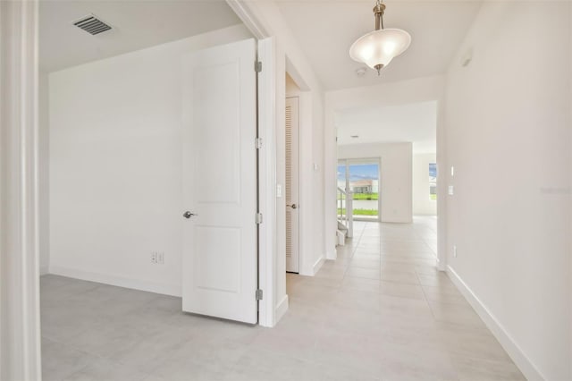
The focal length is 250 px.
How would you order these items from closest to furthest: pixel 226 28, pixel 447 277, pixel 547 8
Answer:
pixel 547 8 < pixel 226 28 < pixel 447 277

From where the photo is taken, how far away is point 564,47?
121 centimetres

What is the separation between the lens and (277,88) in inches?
83.4

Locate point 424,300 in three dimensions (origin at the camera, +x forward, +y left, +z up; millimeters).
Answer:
(2504, -1377, -1085)

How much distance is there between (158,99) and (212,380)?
103 inches

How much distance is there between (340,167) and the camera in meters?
9.26

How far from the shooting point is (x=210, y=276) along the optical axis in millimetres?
2104

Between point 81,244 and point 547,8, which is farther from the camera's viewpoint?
point 81,244

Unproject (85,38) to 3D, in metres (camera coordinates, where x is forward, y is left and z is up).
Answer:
(2.63, 2.09, 1.58)

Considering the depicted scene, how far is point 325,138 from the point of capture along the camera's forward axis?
3930 mm

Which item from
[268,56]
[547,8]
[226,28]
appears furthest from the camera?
[226,28]

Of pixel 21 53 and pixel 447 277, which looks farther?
pixel 447 277

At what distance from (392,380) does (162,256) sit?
236cm

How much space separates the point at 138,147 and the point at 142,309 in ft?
5.51

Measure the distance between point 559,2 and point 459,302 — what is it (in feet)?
7.73

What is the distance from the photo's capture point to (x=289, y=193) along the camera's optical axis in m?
3.36

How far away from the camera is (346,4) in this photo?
7.01 feet

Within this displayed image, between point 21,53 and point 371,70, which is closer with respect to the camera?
point 21,53

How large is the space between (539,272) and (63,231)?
15.1 ft

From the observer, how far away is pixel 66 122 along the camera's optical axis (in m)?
3.21

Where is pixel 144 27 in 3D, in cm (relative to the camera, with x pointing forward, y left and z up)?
(245, 138, 158)

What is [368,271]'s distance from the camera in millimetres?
3375

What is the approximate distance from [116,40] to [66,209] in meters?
2.15
